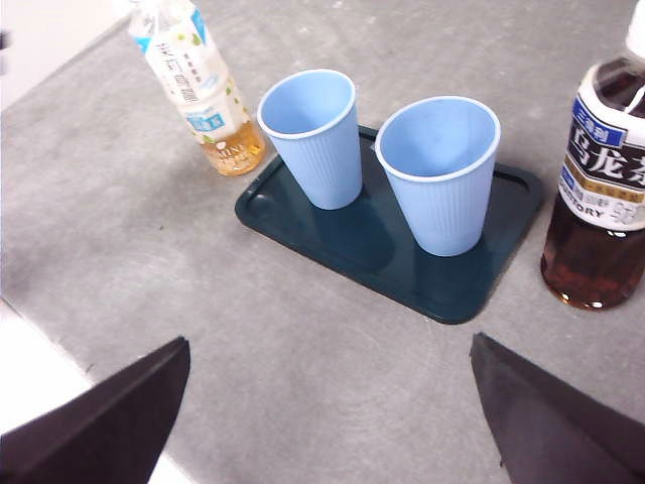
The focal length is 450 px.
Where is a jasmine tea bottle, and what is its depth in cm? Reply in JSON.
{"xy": [194, 76], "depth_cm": 41.6}
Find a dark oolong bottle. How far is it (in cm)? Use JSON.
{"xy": [605, 202], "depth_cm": 24.1}
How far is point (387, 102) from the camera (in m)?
0.513
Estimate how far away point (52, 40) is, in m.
0.764
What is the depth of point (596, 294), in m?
0.311
